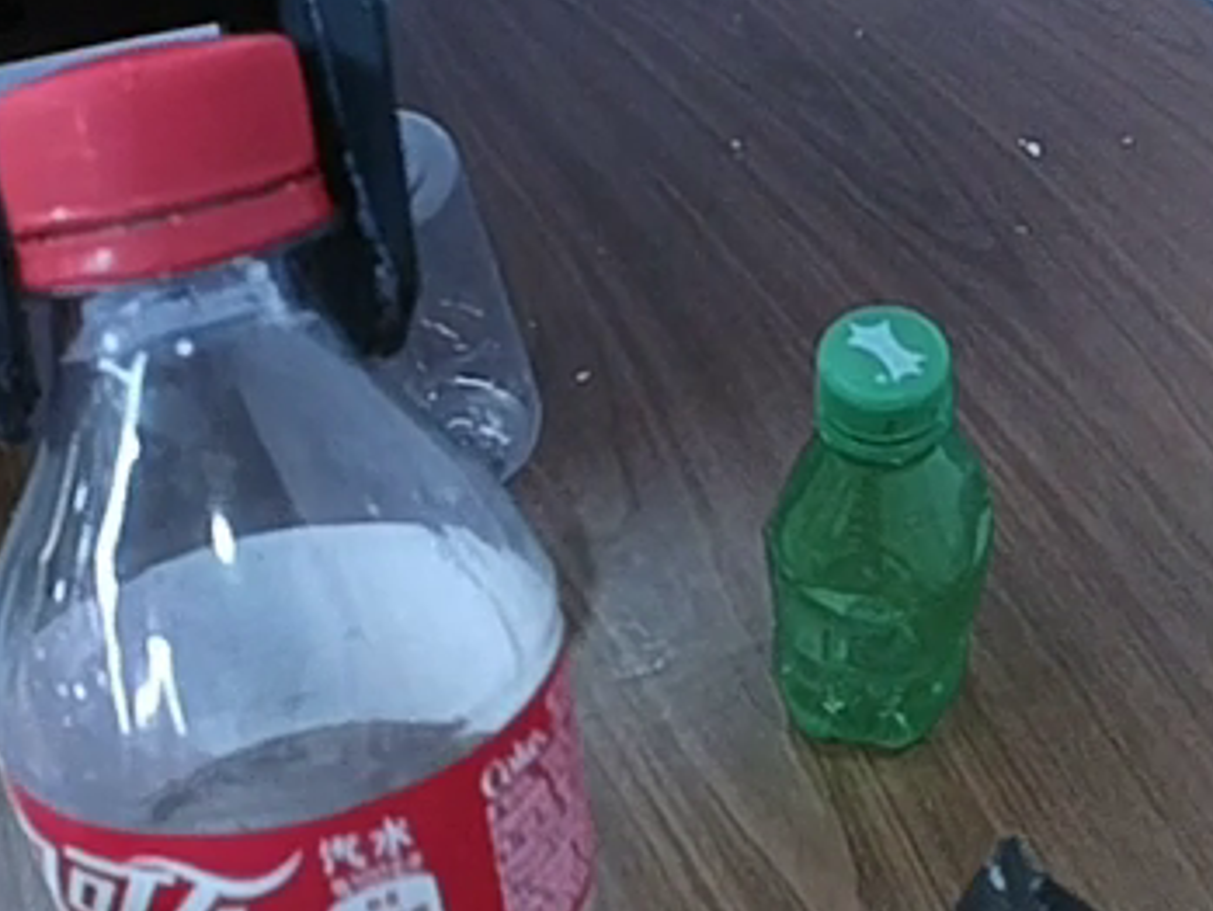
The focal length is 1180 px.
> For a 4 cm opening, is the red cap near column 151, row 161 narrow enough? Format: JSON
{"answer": true}
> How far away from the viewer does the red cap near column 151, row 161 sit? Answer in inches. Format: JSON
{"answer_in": 3.6}
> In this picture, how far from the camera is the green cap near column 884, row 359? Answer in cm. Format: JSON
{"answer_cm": 23.8}
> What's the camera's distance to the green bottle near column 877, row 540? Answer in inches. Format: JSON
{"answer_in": 10.2}
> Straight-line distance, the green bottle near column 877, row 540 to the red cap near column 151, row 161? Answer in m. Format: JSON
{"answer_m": 0.218}
